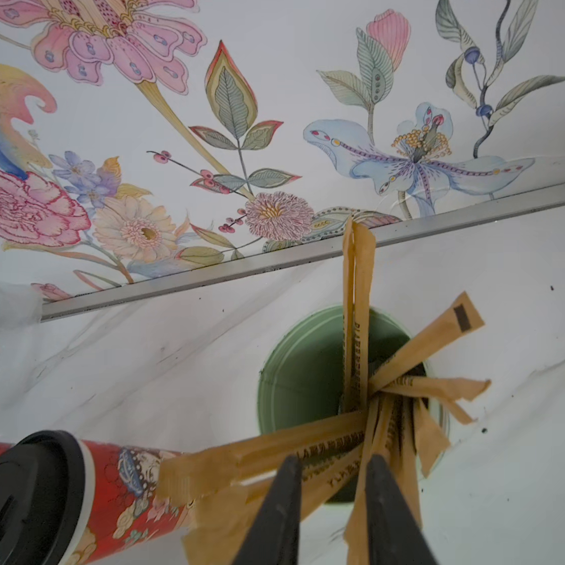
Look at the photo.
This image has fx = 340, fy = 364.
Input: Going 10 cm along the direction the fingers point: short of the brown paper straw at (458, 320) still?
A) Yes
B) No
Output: B
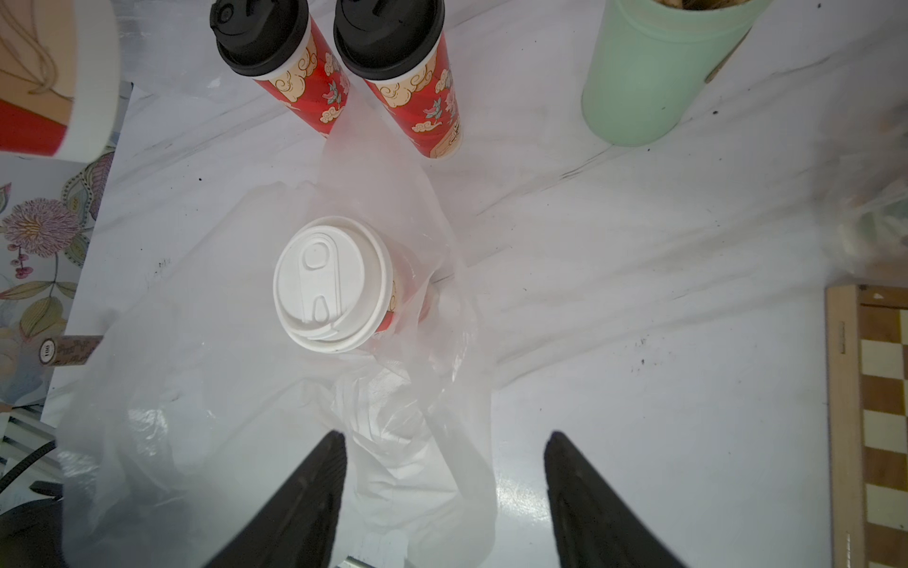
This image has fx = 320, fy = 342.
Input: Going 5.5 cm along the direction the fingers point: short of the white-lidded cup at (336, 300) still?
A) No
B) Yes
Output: B
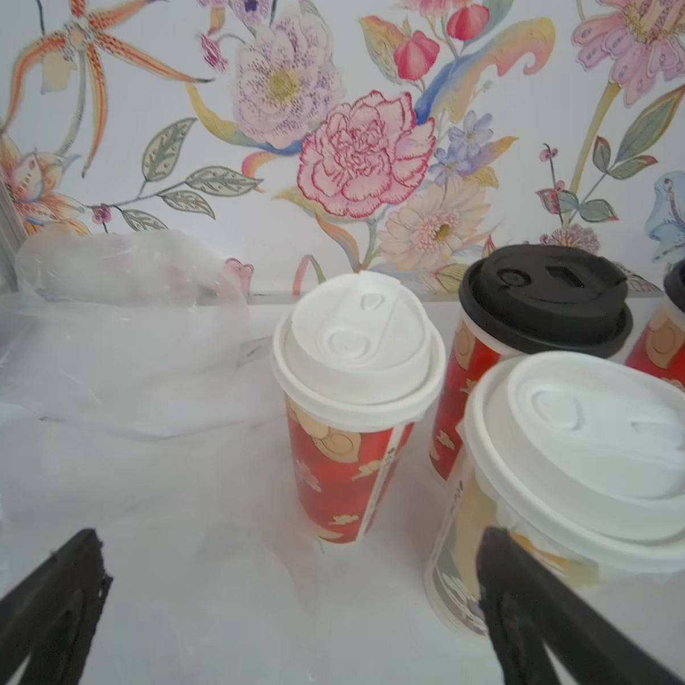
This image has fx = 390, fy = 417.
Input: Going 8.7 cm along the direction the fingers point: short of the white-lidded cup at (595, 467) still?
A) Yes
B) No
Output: B
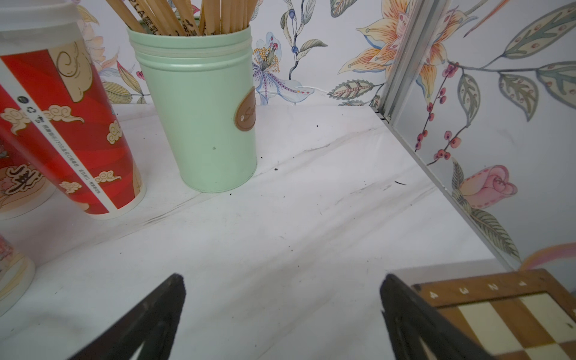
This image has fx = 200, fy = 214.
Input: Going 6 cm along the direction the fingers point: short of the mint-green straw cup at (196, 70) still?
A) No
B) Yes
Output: B
